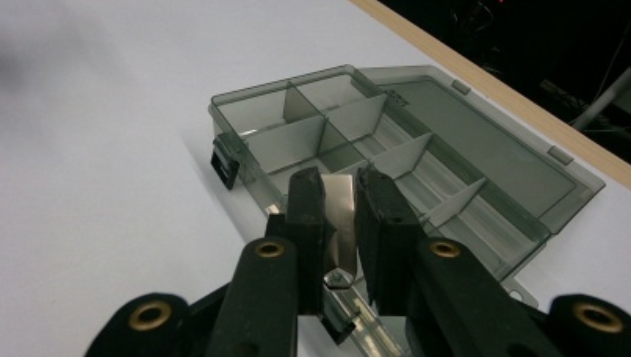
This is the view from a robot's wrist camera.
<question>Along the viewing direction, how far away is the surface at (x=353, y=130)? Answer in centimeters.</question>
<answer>About 27.7 centimeters from the camera.</answer>
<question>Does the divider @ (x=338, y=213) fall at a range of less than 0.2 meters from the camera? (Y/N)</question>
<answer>Y</answer>
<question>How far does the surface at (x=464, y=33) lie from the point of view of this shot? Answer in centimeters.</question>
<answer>About 182.2 centimeters from the camera.</answer>
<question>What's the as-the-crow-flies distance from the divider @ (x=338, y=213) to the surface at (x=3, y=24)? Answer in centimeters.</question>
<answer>Somewhere around 40.5 centimeters.</answer>
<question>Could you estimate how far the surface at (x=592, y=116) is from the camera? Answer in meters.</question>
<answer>1.344 meters.</answer>
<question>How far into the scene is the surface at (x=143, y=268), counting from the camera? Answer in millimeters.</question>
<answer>I'd estimate 188 millimeters.</answer>
